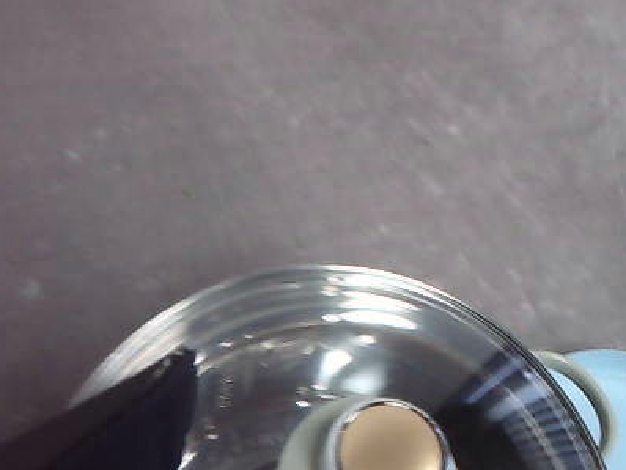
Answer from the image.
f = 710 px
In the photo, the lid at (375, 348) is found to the left of the gripper.
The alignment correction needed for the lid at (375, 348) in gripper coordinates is 2.4 centimeters left and 12.1 centimeters down.
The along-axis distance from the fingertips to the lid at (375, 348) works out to 21.3 centimeters.
